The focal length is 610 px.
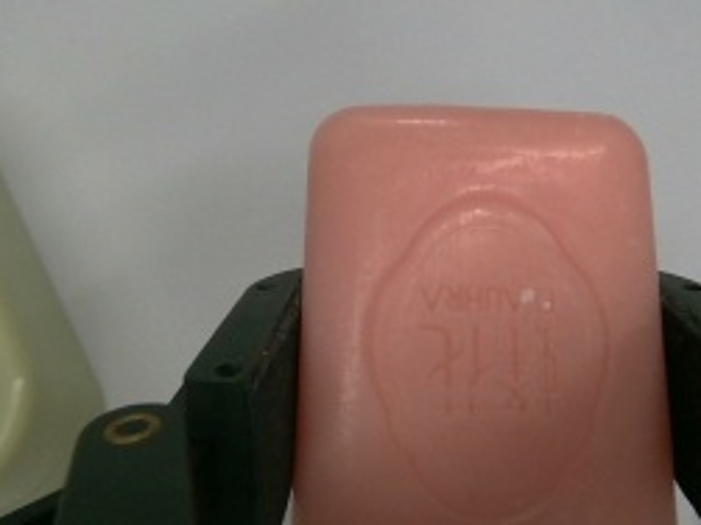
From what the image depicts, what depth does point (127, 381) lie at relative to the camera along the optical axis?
156 mm

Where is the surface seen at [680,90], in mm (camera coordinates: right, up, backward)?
(104, 54, -183)

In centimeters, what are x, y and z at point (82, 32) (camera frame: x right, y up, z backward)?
(-8.0, 6.9, -19.3)

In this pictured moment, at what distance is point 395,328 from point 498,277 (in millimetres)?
14

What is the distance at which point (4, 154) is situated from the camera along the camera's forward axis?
17.9 cm

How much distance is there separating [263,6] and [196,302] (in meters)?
0.10

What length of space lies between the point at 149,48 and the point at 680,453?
0.587 feet

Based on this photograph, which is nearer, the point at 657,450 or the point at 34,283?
the point at 657,450

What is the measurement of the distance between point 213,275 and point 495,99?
9.8 cm

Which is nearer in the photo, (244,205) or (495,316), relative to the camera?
(495,316)

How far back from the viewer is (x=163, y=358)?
158 mm

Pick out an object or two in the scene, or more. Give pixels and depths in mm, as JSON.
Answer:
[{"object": "pink soap bar", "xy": [484, 364], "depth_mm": 70}]

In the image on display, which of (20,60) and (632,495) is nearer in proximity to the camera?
(632,495)

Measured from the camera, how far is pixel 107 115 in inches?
7.19

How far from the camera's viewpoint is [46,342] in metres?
0.14

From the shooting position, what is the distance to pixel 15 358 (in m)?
0.13

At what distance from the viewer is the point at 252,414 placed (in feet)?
0.22

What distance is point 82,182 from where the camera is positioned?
0.17m
